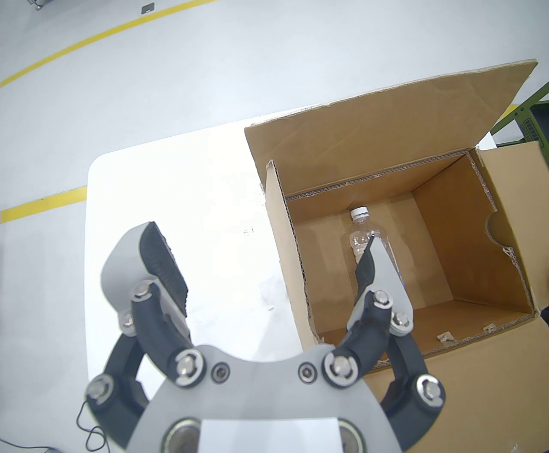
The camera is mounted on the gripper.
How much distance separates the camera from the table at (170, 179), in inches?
19.5in.
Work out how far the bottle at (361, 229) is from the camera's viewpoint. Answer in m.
0.405m.
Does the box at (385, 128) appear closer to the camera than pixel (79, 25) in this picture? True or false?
True.
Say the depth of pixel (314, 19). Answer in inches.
53.4in.
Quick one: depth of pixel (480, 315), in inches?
10.9in.
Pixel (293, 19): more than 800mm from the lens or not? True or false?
True.
